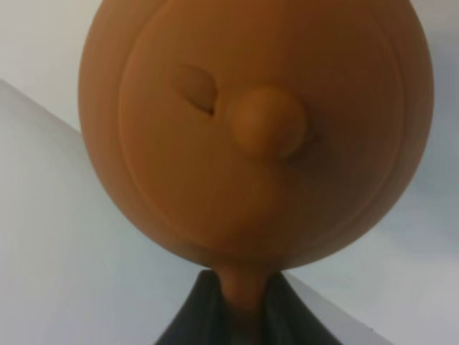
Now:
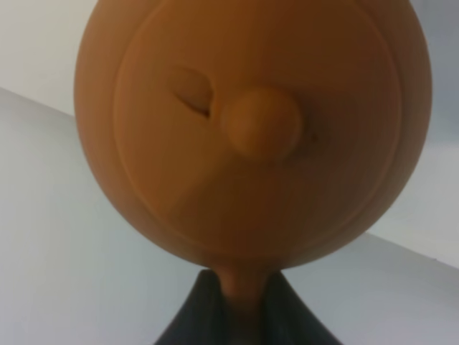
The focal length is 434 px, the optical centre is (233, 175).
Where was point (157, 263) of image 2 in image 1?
[93, 276]
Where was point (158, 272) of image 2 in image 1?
[92, 285]
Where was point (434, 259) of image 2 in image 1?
[371, 330]
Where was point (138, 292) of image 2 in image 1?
[65, 302]
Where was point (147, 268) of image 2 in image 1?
[81, 279]
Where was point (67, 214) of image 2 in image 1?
[13, 204]
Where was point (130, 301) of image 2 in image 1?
[53, 309]
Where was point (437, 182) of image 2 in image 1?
[387, 248]
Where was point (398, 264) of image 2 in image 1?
[335, 328]
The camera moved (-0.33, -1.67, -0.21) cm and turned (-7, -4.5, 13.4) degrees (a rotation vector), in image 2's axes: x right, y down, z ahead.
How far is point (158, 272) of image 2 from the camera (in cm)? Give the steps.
Match in image 1: (92, 285)
Lens distortion: small
With the camera's turn undone = (92, 285) rotated by (7, 4.5, -13.4) degrees = (153, 253)
Shift in y = 253 − 272 = -19 px
Pixels from centre = 253 − 175 = 78 px
Depth = (focal length × move down − pixels from centre × move ahead) / shift = (434 × (-1.67) − 78 × (-0.21)) / (-19) = (-724.78 − (-16.38)) / (-19) = -708.4 / (-19) = 37.3 cm
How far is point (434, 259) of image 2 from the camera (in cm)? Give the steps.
Match in image 1: (371, 330)
Lens distortion: small
With the camera's turn undone = (371, 330) rotated by (7, 4.5, -13.4) degrees = (431, 237)
Shift in y = 237 − 259 = -22 px
Pixels from centre = 237 − 175 = 62 px
Depth = (focal length × move down − pixels from centre × move ahead) / shift = (434 × (-1.67) − 62 × (-0.21)) / (-22) = (-724.78 − (-13.02)) / (-22) = -711.76 / (-22) = 32.4 cm
